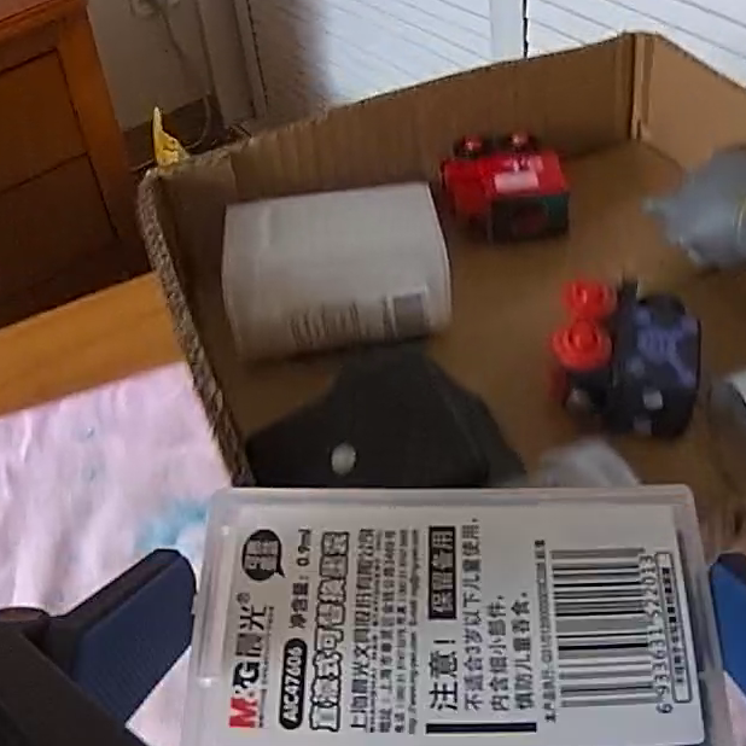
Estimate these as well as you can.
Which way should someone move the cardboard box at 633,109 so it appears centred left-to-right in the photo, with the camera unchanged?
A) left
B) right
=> A) left
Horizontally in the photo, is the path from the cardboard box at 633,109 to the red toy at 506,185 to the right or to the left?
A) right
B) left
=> B) left
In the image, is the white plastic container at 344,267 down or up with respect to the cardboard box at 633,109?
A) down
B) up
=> A) down
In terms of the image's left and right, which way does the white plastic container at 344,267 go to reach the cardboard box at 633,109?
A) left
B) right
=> B) right
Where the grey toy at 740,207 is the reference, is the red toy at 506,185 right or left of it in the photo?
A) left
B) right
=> A) left
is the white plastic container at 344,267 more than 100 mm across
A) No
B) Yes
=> A) No
